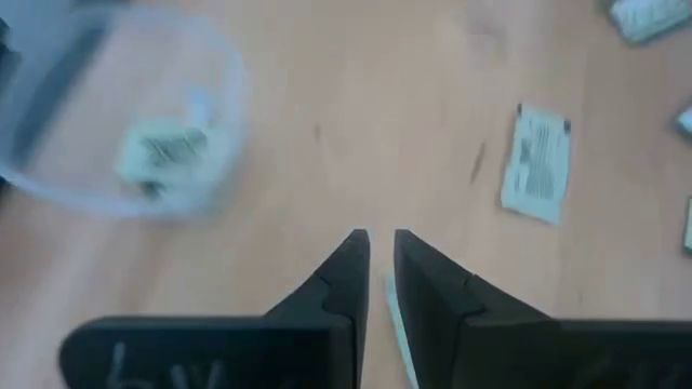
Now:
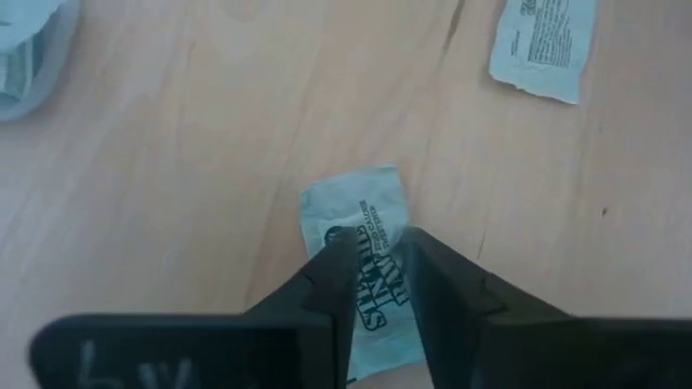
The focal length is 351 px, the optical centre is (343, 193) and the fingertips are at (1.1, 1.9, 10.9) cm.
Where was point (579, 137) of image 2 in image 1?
[560, 246]
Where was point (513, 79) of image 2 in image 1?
[516, 206]
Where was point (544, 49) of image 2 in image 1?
[535, 187]
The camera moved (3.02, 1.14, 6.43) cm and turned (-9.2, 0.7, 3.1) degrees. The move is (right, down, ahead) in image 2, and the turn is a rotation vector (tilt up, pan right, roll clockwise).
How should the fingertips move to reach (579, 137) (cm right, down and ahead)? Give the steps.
Same point in image 1: (560, 246)
Lens distortion: small
Without the rotation = (560, 246) rotated by (9.2, -0.7, -3.1) degrees = (553, 178)
Parallax in y = 178 - 137 = 41 px
Pixels from centre = 178 - 193 = -15 px
Depth = (focal length * move down - pixels from centre * move ahead) / parallax = (351 * 1.14 - (-15) * 6.43) / 41 = (400.14 - (-96.45)) / 41 = 496.59 / 41 = 12.1 cm
Right of the camera = (x - centre x) * depth / focal length = (579 - 343) * 12.1 / 351 = 8.1 cm
Down from the camera = (y - centre y) * depth / focal length = (137 - 193) * 12.1 / 351 = -1.9 cm
Offset = (right, down, depth) - fingertips = (8.1, -1.9, 12.1) - (1.1, 1.9, 10.9) = (7.0, -3.8, 1.2) cm
Would the fingertips close on that exact spot? no
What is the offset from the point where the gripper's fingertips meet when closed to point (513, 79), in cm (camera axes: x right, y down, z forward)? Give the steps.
Same point in image 1: (516, 206)
Lens distortion: small
Without the rotation = (516, 206) rotated by (9.2, -0.7, -3.1) degrees = (511, 140)
Parallax in y = 140 - 79 = 61 px
Pixels from centre = 140 - 193 = -53 px
Depth = (focal length * move down - pixels from centre * move ahead) / parallax = (351 * 1.14 - (-53) * 6.43) / 61 = (400.14 - (-340.79)) / 61 = 740.93 / 61 = 12.1 cm
Right of the camera = (x - centre x) * depth / focal length = (513 - 343) * 12.1 / 351 = 5.9 cm
Down from the camera = (y - centre y) * depth / focal length = (79 - 193) * 12.1 / 351 = -3.9 cm
Offset = (right, down, depth) - fingertips = (5.9, -3.9, 12.1) - (1.1, 1.9, 10.9) = (4.8, -5.8, 1.2) cm
Would the fingertips close on that exact spot? no
